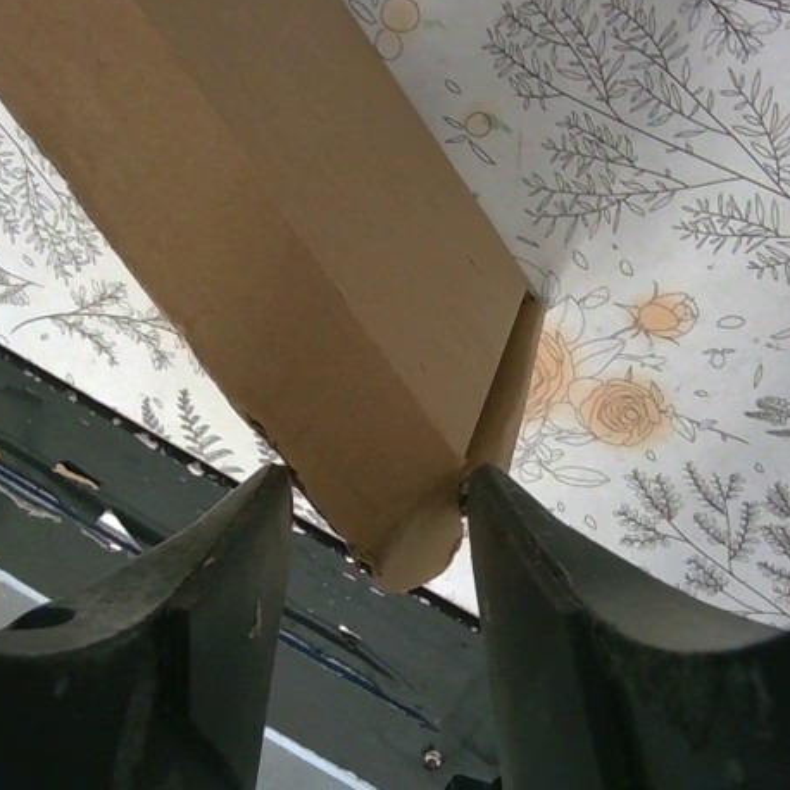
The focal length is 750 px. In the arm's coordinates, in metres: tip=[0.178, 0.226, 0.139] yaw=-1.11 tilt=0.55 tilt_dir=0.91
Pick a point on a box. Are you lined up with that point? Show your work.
Box: at (190, 78)
Where the gripper would land: (379, 476)
Offset right in the image ~ -0.027 m
Offset up in the image ~ 0.075 m
Image right, in the arm's axes = (cos(yaw), sin(yaw)) = (cos(-1.11), sin(-1.11)) = (0.445, -0.896)
Image up, in the arm's axes = (-sin(yaw), cos(yaw)) = (0.896, 0.445)
Move = offset right * image right + offset up * image up = -0.027 * (0.445, -0.896) + 0.075 * (0.896, 0.445) = (0.055, 0.058) m
New position = tip + move = (0.178, 0.226) + (0.055, 0.058) = (0.233, 0.284) m
Distance to move = sqrt(0.055**2 + 0.058**2) = 0.080 m
Lined up (within 0.02 m)? 0.080 >= 0.02, so no
